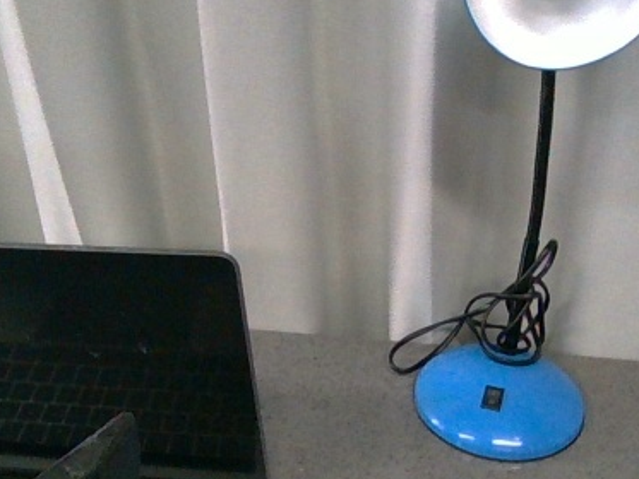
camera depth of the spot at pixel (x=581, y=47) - 39.3 cm.
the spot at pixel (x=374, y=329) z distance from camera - 66.2 cm.
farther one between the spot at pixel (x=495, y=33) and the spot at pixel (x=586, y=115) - The spot at pixel (x=586, y=115).
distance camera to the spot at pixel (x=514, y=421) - 50.0 cm.
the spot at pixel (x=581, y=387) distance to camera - 56.9 cm.
